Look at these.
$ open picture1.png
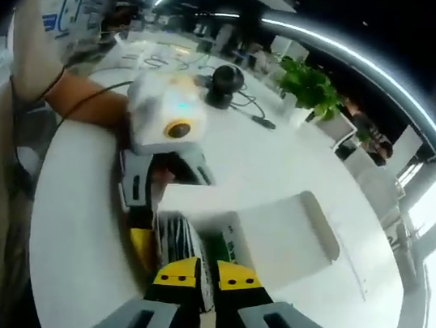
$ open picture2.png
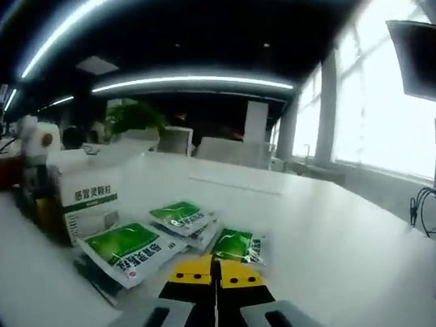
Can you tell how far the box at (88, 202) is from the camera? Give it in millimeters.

134

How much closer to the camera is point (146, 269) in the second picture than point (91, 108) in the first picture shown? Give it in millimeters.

128

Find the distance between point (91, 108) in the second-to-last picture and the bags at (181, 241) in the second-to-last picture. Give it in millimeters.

275

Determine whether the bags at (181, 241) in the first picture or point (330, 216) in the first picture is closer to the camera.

bags at (181, 241) in the first picture

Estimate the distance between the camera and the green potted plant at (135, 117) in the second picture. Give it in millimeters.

793

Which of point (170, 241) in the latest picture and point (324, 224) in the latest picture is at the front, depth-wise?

point (170, 241) in the latest picture

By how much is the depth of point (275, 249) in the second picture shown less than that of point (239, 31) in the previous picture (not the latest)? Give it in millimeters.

3445

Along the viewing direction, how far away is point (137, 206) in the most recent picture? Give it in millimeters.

255

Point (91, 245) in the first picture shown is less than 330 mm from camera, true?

yes

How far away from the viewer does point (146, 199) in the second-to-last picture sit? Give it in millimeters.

156

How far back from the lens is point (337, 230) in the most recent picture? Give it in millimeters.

243

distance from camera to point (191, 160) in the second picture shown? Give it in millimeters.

990

